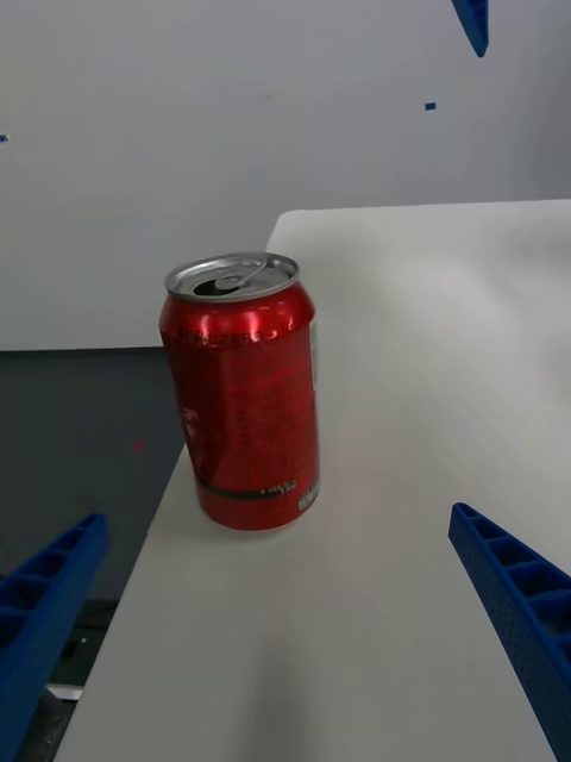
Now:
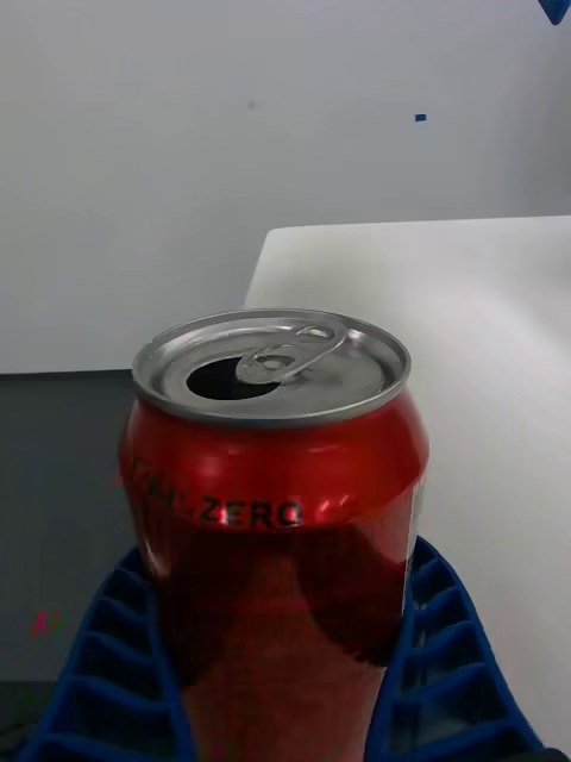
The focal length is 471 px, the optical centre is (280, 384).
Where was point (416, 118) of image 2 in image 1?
[426, 107]
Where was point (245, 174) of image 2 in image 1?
[263, 161]
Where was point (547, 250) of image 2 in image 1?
[524, 229]
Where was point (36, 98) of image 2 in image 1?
[68, 90]
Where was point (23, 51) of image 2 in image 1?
[57, 47]
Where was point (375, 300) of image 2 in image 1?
[364, 269]
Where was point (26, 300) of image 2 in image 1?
[57, 281]
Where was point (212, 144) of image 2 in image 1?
[231, 133]
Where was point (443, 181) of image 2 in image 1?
[452, 167]
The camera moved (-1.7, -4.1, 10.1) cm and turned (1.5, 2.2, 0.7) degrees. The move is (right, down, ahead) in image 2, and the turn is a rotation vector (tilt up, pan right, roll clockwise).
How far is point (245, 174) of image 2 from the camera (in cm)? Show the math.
Match in image 1: (263, 161)
Lens distortion: small
Without the rotation = (263, 161) rotated by (-1.5, -2.2, -0.7) degrees = (243, 176)
Disparity in x = 243 − 245 = -2 px, too small to triangulate
Depth by eye ≈ 155.1 cm
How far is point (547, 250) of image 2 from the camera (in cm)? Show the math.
Match in image 1: (524, 229)
Lens distortion: small
Without the rotation = (524, 229) rotated by (-1.5, -2.2, -0.7) degrees = (498, 243)
Disparity in x = 498 − 547 = -49 px
Pixels from centre = 498 − 280 = 218 px
Depth = (focal length × move right − pixels from centre × move ahead) / disparity = (471 × (-1.7) − 218 × 10.1) / (-49) = (-800.7 − 2201.8) / (-49) = -3002.5 / (-49) = 61.3 cm
